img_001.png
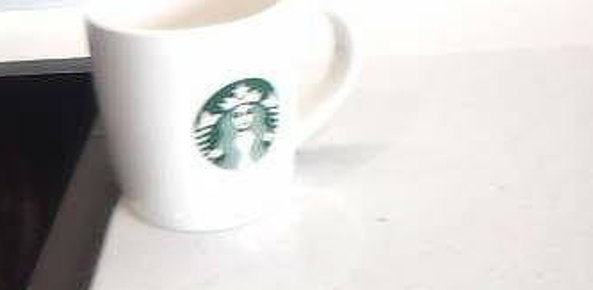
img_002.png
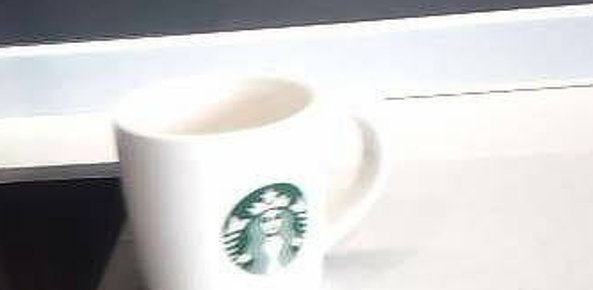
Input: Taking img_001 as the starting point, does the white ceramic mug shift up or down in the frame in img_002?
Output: down
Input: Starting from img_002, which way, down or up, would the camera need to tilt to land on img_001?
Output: down
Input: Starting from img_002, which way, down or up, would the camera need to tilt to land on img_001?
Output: down
